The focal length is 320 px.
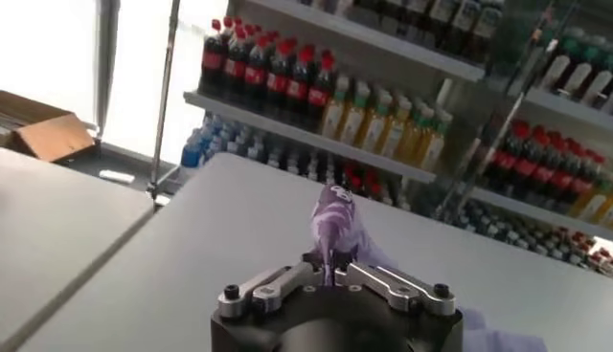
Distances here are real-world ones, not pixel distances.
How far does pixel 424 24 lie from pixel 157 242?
98.7 centimetres

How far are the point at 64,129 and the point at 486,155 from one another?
1905 mm

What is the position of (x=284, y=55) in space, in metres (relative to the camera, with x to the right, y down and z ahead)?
(-0.069, -0.400, 1.001)

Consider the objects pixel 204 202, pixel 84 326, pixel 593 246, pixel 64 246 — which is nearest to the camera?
pixel 84 326

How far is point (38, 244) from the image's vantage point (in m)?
0.267

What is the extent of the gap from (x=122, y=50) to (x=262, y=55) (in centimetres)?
110.3

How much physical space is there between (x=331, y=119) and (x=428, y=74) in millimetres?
569

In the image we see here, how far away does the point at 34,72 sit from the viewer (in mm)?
1726

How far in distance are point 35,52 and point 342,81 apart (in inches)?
68.50

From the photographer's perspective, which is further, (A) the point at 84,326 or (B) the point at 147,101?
(B) the point at 147,101

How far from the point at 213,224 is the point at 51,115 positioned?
1.948 metres

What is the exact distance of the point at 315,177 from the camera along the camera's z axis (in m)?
1.119

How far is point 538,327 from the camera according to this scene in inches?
15.50

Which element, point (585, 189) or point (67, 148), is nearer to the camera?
point (585, 189)

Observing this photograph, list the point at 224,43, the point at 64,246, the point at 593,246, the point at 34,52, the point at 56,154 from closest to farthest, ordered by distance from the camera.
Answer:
the point at 64,246, the point at 224,43, the point at 593,246, the point at 56,154, the point at 34,52

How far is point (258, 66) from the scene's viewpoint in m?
0.993

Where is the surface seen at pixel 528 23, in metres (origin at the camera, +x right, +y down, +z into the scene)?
(0.622, -0.442, 0.878)

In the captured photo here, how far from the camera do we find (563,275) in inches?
21.35

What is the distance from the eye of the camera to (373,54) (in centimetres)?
130.0

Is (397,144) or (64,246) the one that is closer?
(64,246)

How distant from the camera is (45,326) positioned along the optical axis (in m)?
0.218

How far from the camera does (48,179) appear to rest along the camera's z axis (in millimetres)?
340

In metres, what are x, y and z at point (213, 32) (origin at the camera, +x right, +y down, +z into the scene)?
(-0.301, -0.479, 1.011)
